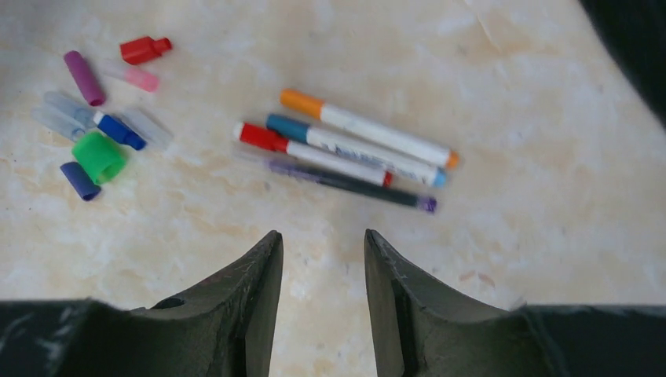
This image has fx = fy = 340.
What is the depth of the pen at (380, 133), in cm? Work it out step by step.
Physical span ≈ 12.3 cm
Edges: (280, 95), (457, 163)
Span in pixels = √((457 - 280)² + (163 - 95)²) = 190 px
Depth = focal length · physical span / span in pixels = 340 · 12.3 / 190 = 22.0 cm
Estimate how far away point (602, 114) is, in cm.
20.8
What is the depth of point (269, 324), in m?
0.116
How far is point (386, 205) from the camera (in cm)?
22.6
